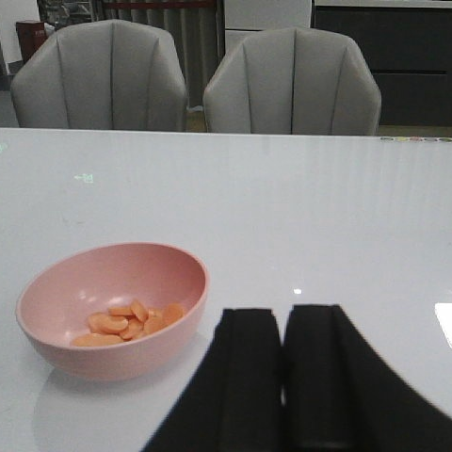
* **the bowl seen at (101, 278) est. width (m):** 0.13
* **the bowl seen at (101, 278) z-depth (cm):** 39
